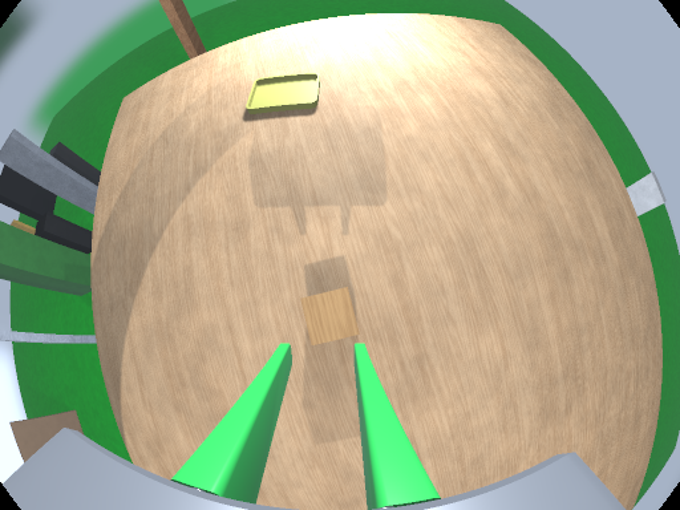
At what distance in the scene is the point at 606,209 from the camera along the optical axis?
272 millimetres

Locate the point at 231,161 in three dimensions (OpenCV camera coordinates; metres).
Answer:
(-0.144, -0.124, 0.301)

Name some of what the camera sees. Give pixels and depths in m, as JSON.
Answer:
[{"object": "block", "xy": [330, 316], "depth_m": 0.212}, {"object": "tray", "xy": [284, 93], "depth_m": 0.324}]

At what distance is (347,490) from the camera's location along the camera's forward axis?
7.98 inches

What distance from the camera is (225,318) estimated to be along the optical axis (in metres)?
0.254

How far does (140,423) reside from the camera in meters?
0.220

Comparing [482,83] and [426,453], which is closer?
[426,453]

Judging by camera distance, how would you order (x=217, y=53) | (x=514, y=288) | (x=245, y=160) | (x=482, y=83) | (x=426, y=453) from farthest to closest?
(x=217, y=53)
(x=482, y=83)
(x=245, y=160)
(x=514, y=288)
(x=426, y=453)

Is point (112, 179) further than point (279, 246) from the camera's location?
Yes

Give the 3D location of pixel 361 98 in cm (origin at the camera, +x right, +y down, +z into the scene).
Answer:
(3.2, -22.6, 32.0)

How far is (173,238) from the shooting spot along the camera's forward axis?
0.914 ft

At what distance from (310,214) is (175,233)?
17.9cm

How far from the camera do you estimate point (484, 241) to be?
26.6 centimetres

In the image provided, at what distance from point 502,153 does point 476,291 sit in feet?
0.688

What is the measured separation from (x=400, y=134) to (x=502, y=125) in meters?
0.184

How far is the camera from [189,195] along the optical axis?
292 millimetres

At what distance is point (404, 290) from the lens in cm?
25.6

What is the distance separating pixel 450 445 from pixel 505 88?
57.2 centimetres
